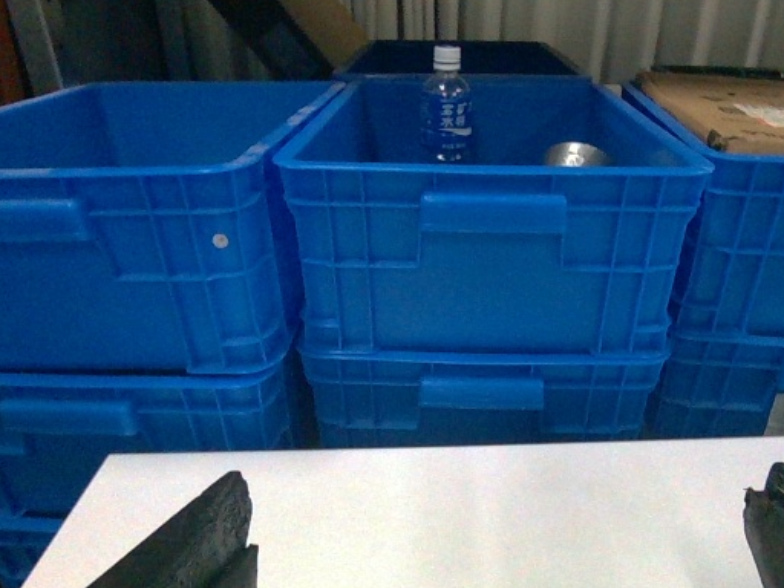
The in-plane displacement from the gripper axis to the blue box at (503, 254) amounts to 3.1 cm right and 11.1 cm down.
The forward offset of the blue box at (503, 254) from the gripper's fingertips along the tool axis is 35.6 cm.
